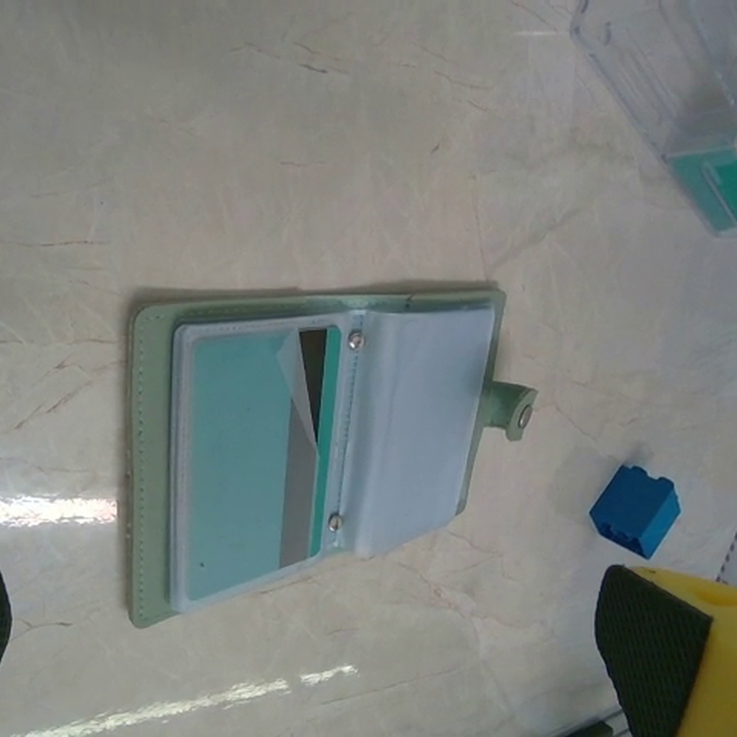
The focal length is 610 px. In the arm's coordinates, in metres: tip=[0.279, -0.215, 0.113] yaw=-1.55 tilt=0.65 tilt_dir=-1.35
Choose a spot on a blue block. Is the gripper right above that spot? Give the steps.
Blue block: pixel (636, 510)
Spot straight below the gripper: (89, 410)
Gap right in the picture ≈ 0.298 m
Gap up in the picture ≈ -0.132 m
Picture right, in the arm's axes = (cos(yaw), sin(yaw)) = (cos(-1.55), sin(-1.55)) = (0.021, -1.000)
Picture up, in the arm's axes = (-sin(yaw), cos(yaw)) = (1.000, 0.021)
Move = gap right · picture right + gap up · picture up = 0.298 · (0.021, -1.000) + (-0.132) · (1.000, 0.021) = (-0.126, -0.301) m
New position = tip + move = (0.279, -0.215) + (-0.126, -0.301) = (0.153, -0.516) m
Length of the move = √((-0.126)² + (-0.301)²) = 0.326 m
Lined up (within 0.02 m)? 0.326 ≥ 0.02, so no
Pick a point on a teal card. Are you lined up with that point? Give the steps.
Teal card: pixel (232, 461)
Spot straight below the gripper: (89, 410)
Gap right in the picture ≈ 0.039 m
Gap up in the picture ≈ -0.024 m
Picture right, in the arm's axes = (cos(yaw), sin(yaw)) = (cos(-1.55), sin(-1.55)) = (0.021, -1.000)
Picture up, in the arm's axes = (-sin(yaw), cos(yaw)) = (1.000, 0.021)
Move = gap right · picture right + gap up · picture up = 0.039 · (0.021, -1.000) + (-0.024) · (1.000, 0.021) = (-0.023, -0.040) m
New position = tip + move = (0.279, -0.215) + (-0.023, -0.040) = (0.256, -0.255) m
Length of the move = √((-0.023)² + (-0.040)²) = 0.046 m
Lined up (within 0.02 m)? 0.046 ≥ 0.02, so no
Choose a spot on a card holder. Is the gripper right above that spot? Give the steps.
Card holder: pixel (145, 461)
Spot straight below the gripper: (89, 410)
Gap right in the picture ≈ 0.013 m
Gap up in the picture ≈ -0.017 m
Picture right, in the arm's axes = (cos(yaw), sin(yaw)) = (cos(-1.55), sin(-1.55)) = (0.021, -1.000)
Picture up, in the arm's axes = (-sin(yaw), cos(yaw)) = (1.000, 0.021)
Move = gap right · picture right + gap up · picture up = 0.013 · (0.021, -1.000) + (-0.017) · (1.000, 0.021) = (-0.017, -0.013) m
New position = tip + move = (0.279, -0.215) + (-0.017, -0.013) = (0.262, -0.228) m
Length of the move = √((-0.017)² + (-0.013)²) = 0.021 m
Lined up (within 0.02 m)? 0.021 ≥ 0.02, so no
